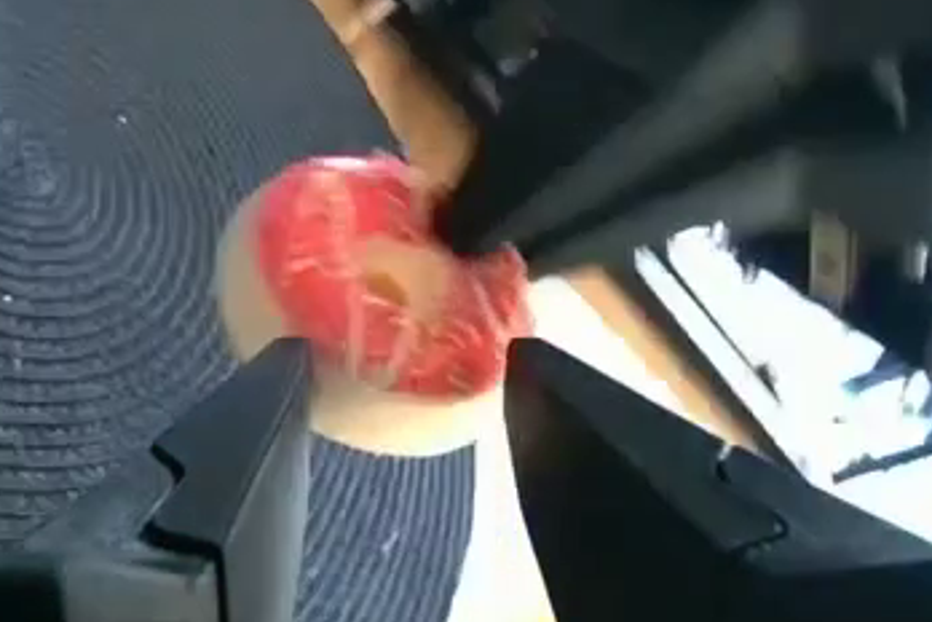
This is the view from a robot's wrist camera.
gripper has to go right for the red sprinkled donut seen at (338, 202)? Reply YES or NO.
NO.

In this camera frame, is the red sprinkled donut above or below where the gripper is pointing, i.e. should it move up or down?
Up.

